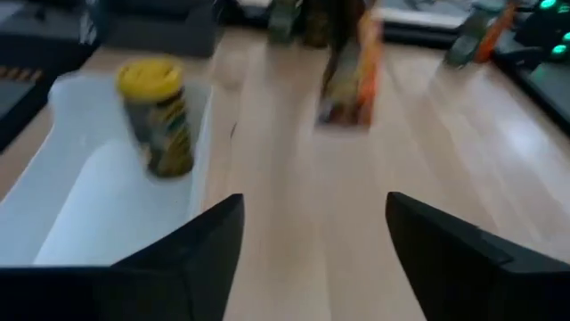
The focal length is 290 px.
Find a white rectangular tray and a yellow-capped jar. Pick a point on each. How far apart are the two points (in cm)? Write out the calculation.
White rectangular tray: at (87, 209), depth ~ 26.1 cm
Yellow-capped jar: at (151, 76), depth ~ 22.4 cm
Difference across the image ~ 13.3 cm
Depth difference = 26.1 - 22.4 = 3.7 cm
Total distance = sqrt(difference across the image**2 + depth difference**2) = sqrt(13.3**2 + 3.7**2) = 13.8 cm
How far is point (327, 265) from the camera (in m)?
0.253
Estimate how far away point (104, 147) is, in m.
0.311
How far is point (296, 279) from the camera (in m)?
0.241
